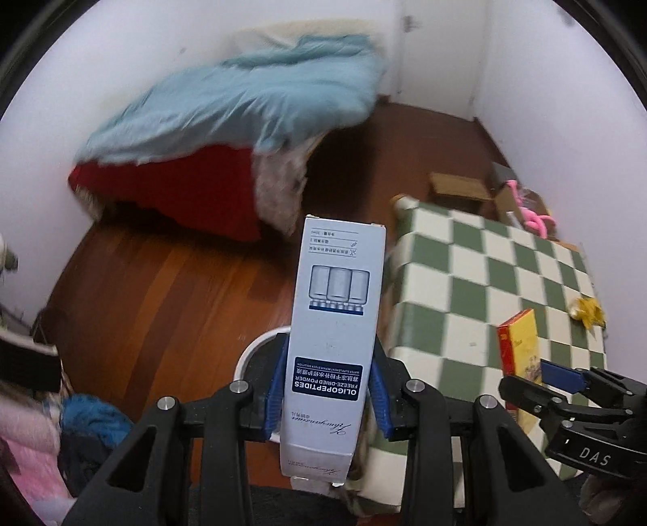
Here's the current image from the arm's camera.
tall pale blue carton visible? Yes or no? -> Yes
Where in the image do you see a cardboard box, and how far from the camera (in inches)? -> [457, 190], 35.0 inches
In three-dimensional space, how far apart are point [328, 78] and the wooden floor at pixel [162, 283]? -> 45.3 inches
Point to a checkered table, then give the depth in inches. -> [485, 283], 15.2 inches
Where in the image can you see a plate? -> Not in frame
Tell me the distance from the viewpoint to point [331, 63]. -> 44.4 inches
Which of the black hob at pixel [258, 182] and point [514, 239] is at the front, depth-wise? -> No black hob in view
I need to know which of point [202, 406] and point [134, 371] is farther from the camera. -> Point [134, 371]
